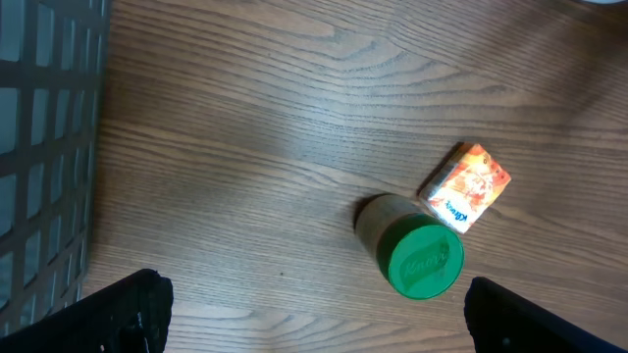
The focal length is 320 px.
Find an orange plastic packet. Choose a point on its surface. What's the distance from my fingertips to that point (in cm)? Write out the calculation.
Where the fingertips would meet: at (312, 290), depth ≈ 9.5 cm
Orange plastic packet: at (458, 194), depth ≈ 30.7 cm
Ahead = object depth - fingertip depth = 30.7 - 9.5 = 21.2 cm
Right of the fingertips ≈ 13.9 cm
Down from the fingertips ≈ -1.7 cm
Straight-line distance = √(ahead² + right² + down²) = √(21.2² + 13.9² + (-1.7)²) = 25.4 cm
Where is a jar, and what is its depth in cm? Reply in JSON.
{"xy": [413, 245], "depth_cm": 24.4}
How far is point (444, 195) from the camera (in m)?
0.307
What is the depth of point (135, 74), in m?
0.257
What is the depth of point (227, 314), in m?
0.322
